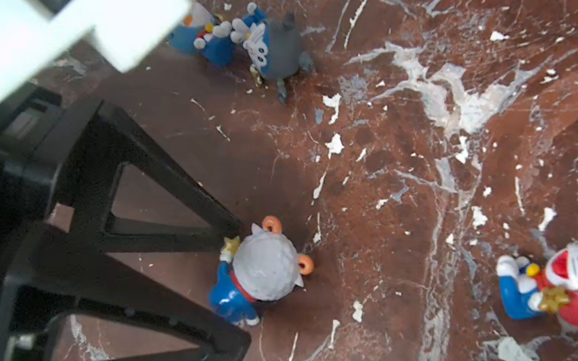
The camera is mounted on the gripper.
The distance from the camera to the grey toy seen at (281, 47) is 9.6 inches.
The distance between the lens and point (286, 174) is 9.6 inches.
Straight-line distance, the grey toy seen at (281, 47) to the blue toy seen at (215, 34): 1.9 inches.
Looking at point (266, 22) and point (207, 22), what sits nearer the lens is point (266, 22).
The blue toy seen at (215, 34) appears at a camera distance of 10.7 inches.
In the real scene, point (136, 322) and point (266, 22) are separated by 6.2 inches, point to point.
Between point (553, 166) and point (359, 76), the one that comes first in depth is point (553, 166).
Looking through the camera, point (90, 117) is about 7.8 inches away.
